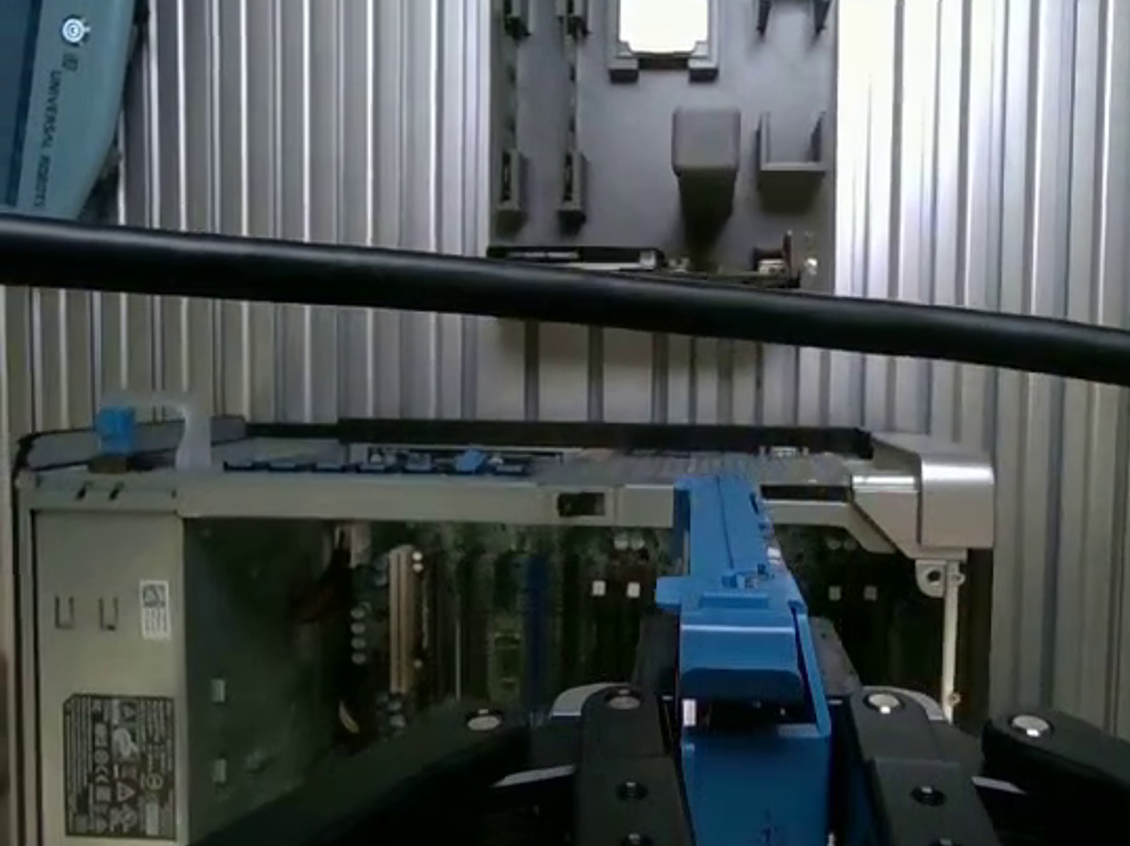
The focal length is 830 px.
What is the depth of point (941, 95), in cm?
48.9
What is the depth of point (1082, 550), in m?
0.500
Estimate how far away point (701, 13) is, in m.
0.476
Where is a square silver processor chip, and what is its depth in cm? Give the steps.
Location: (661, 11)
Edge pixels: (619, 16), (708, 16)
Apparent size = 708 - 619 = 89 px
True size ~ 5.1 cm
Distance from the camera = focal length * true size / apparent size = 830 * 5.1 / 89 = 47.6 cm
